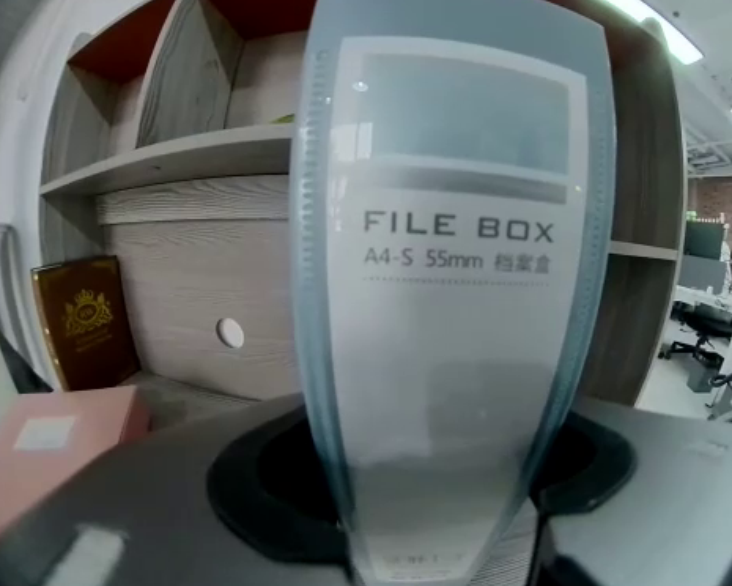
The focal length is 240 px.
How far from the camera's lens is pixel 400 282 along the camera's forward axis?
46 mm

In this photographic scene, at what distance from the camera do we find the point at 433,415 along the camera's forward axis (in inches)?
2.16

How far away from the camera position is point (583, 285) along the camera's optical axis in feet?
0.128

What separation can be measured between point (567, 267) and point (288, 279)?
0.311 m

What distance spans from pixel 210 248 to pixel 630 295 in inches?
22.48

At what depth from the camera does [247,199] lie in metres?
0.276

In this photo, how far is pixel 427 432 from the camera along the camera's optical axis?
57 millimetres

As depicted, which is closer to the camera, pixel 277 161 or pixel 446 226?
pixel 446 226

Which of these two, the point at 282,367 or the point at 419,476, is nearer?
the point at 419,476

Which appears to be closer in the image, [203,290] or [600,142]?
[600,142]

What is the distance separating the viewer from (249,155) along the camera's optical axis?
0.603ft

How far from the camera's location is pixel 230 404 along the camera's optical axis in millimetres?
360

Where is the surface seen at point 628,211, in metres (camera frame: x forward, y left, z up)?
(0.180, -0.337, 0.104)

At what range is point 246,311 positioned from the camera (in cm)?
33.6

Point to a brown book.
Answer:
(81, 326)

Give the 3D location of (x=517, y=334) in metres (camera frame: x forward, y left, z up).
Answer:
(0.045, -0.032, -0.010)

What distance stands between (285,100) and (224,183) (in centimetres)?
13.0

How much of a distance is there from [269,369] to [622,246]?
46.0 cm
